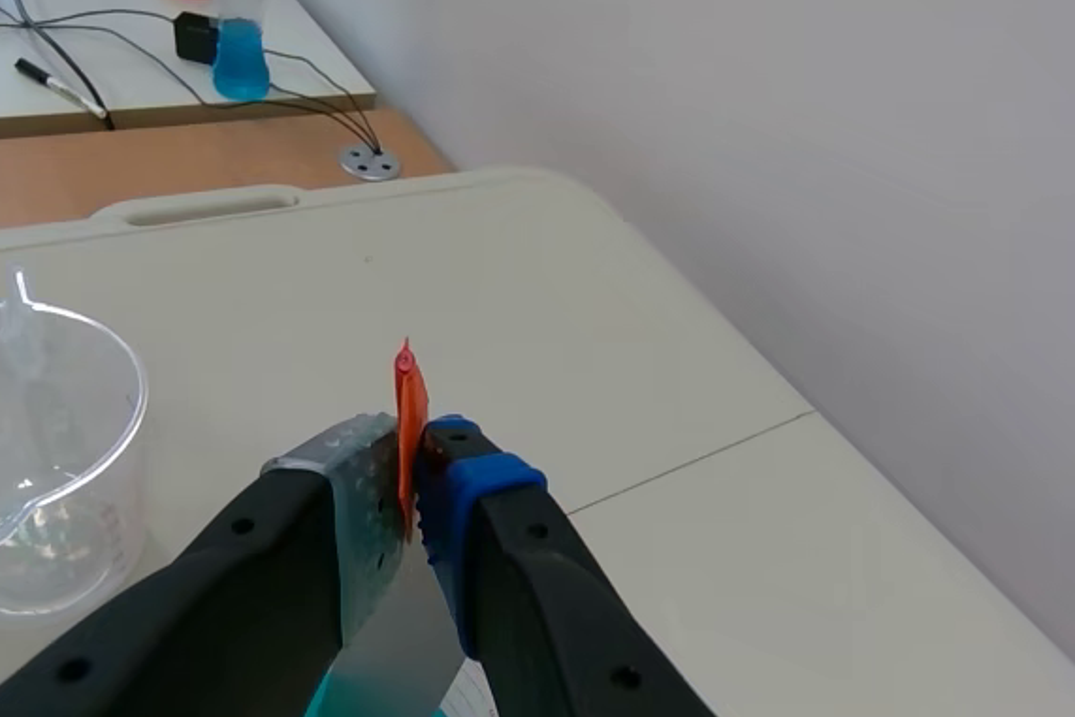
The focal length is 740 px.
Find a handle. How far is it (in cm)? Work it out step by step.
Location: (253, 198)
Edges: (108, 218), (302, 193)
Apparent size = √((302 - 108)² + (218 - 193)²) = 196 px
Real size ≈ 11.4 cm
Depth = focal length × real size / apparent size = 740 × 11.4 / 196 = 43.0 cm
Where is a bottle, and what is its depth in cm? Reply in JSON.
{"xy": [240, 64], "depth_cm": 89.5}
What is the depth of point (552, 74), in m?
0.735
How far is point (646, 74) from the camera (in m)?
0.639
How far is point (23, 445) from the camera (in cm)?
29.2
